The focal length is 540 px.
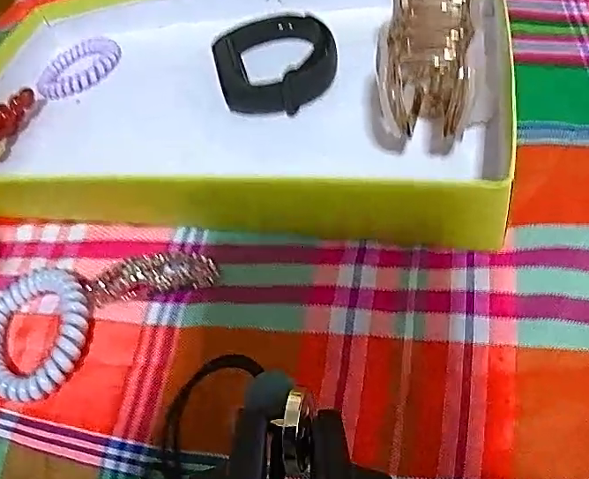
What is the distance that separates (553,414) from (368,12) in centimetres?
21.0

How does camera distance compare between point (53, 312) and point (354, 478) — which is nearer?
point (354, 478)

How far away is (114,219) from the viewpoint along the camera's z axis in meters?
0.208

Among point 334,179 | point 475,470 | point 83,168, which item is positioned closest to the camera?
point 475,470

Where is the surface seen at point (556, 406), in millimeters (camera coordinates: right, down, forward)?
(75, 46, 136)

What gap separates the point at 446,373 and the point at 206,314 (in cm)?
8.0

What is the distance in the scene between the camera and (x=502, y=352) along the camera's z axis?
5.85 inches

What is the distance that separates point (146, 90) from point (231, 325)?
14.6 centimetres

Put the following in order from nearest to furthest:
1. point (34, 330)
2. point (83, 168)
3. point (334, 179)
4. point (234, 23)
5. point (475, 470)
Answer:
point (475, 470)
point (334, 179)
point (34, 330)
point (83, 168)
point (234, 23)

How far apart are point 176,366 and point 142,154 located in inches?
4.13

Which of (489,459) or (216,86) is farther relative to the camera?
(216,86)

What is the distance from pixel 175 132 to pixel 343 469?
180 millimetres

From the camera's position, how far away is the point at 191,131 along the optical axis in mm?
233

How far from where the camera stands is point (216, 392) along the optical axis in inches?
6.34

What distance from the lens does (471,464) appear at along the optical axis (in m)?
0.133

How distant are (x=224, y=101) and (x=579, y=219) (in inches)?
6.20

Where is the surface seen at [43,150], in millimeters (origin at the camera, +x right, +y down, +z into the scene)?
(-127, -48, 254)

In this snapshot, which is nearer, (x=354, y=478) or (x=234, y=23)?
(x=354, y=478)

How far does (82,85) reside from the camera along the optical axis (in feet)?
0.906

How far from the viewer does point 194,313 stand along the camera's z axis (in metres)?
0.179

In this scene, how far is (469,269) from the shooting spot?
6.54 inches

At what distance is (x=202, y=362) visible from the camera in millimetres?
168

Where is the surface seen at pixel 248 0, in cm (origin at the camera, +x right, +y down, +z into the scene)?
(-2.4, -13.1, 27.6)
